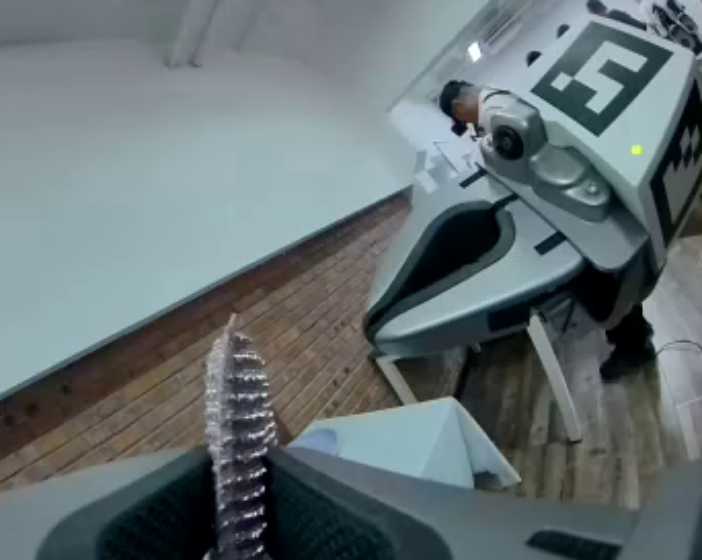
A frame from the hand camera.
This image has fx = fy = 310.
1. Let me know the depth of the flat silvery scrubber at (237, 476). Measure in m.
It's 0.079 m away.
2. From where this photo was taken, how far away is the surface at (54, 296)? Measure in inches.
About 22.4 in from the camera.
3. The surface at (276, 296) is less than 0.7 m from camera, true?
no
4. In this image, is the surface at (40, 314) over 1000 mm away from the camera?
no
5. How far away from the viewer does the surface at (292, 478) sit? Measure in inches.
Estimated at 3.3 in.
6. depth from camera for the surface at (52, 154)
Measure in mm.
Roughly 690 mm.
